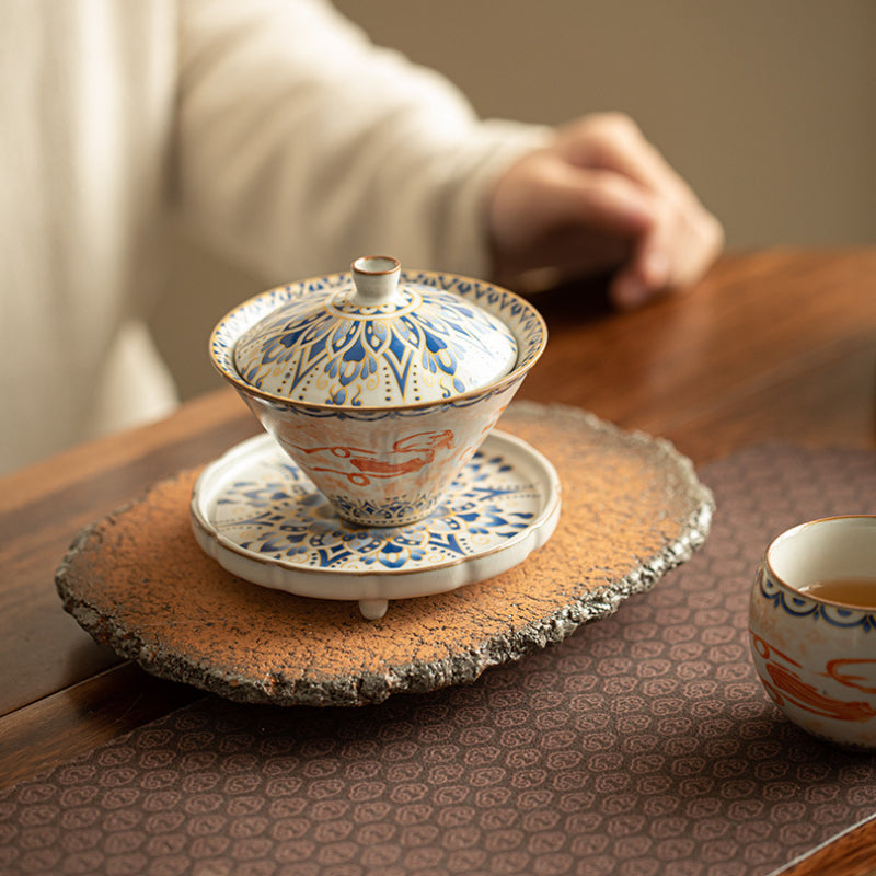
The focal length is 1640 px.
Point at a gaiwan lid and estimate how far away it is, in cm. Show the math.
Pixel: (375, 344)
Endpoints: (234, 348), (515, 339)
Size in pixels = √((515 − 234)² + (348 − 339)²) = 281 px
True size ≈ 8.1 cm
Distance from the camera = focal length × true size / size in pixels = 1640 × 8.1 / 281 = 47.3 cm
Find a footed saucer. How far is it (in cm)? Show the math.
Pixel: (371, 558)
Endpoints: (194, 529), (555, 522)
Size in pixels = √((555 − 194)² + (529 − 522)²) = 361 px
True size ≈ 11.1 cm
Distance from the camera = focal length × true size / size in pixels = 1640 × 11.1 / 361 = 50.4 cm
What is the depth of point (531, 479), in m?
0.539
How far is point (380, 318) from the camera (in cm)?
47.7
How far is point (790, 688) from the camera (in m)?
0.443
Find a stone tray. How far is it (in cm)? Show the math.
Pixel: (412, 638)
Endpoints: (83, 627), (707, 523)
Size in pixels = √((707 − 83)² + (627 − 523)²) = 633 px
True size ≈ 18.9 cm
Distance from the camera = focal length × true size / size in pixels = 1640 × 18.9 / 633 = 49.0 cm
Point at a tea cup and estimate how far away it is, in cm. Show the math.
Pixel: (381, 378)
Endpoints: (230, 381), (532, 365)
Size in pixels = √((532 − 230)² + (381 − 365)²) = 302 px
True size ≈ 8.8 cm
Distance from the camera = focal length × true size / size in pixels = 1640 × 8.8 / 302 = 47.8 cm
